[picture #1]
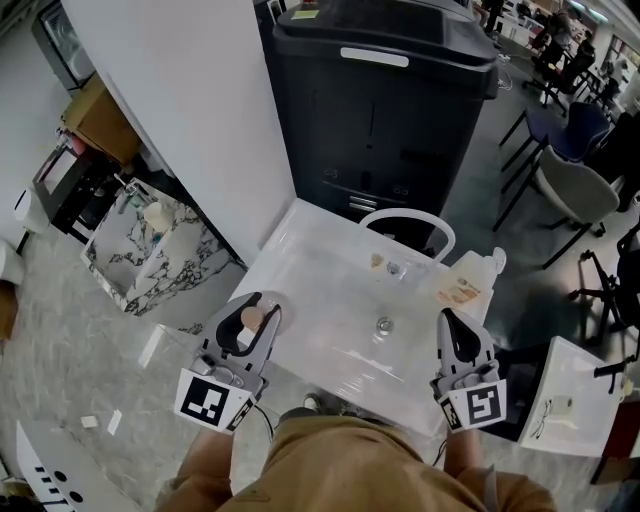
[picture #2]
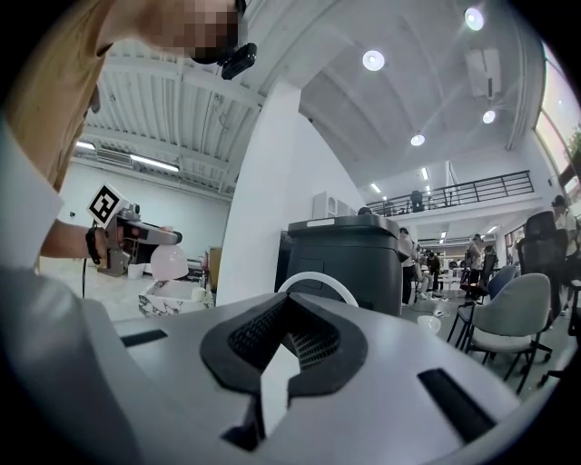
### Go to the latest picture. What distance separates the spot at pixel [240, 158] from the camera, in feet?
The camera is 6.9 feet from the spot at pixel [240, 158].

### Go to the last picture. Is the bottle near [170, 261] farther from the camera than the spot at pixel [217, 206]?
No

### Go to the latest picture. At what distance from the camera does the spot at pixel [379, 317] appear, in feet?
I'd say 0.2 feet.

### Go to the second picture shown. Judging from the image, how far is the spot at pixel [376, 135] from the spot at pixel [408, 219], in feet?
roughly 10.1 feet

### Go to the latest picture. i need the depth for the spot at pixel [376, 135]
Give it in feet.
12.2 feet.

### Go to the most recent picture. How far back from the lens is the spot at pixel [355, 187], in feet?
The camera is 10.0 feet from the spot at pixel [355, 187].

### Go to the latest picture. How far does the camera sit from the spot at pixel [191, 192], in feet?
The depth is 10.9 feet.

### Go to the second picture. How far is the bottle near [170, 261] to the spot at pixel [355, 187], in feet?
About 11.5 feet apart.

